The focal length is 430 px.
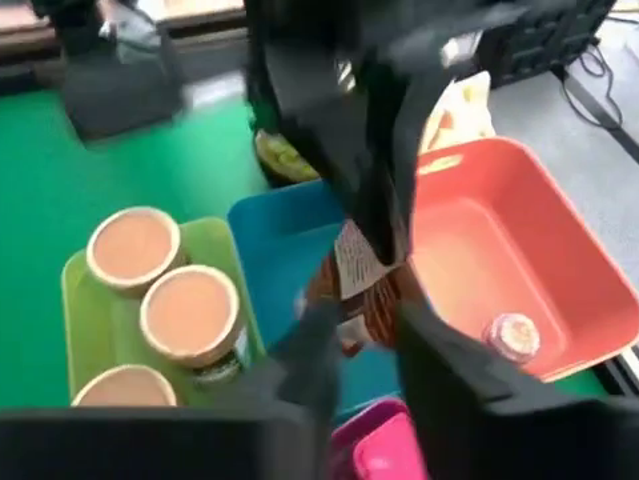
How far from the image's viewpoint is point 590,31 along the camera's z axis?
187.3 cm

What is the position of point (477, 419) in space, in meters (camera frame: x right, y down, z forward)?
(0.025, 0.028, 0.067)

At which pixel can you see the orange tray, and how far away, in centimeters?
(534,254), 39.9 centimeters

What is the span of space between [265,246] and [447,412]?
0.340 meters

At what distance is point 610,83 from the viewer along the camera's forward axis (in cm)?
194.2

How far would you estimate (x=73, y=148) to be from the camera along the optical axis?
0.463 meters

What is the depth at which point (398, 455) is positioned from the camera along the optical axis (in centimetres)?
25.0

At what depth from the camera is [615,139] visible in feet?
5.739

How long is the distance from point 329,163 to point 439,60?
2.02 inches

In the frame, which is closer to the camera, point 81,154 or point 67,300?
point 67,300

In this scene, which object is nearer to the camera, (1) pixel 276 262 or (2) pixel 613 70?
(1) pixel 276 262

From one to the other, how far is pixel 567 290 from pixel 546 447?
0.373 m

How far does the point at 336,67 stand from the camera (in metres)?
0.142

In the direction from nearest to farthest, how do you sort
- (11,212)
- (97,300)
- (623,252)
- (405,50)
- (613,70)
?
(405,50), (97,300), (11,212), (623,252), (613,70)

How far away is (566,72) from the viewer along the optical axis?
6.380 ft

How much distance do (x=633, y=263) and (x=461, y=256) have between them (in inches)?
54.24

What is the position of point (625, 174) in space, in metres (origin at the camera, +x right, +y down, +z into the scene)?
(1.188, -0.256, 1.641)

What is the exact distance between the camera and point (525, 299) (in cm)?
39.2
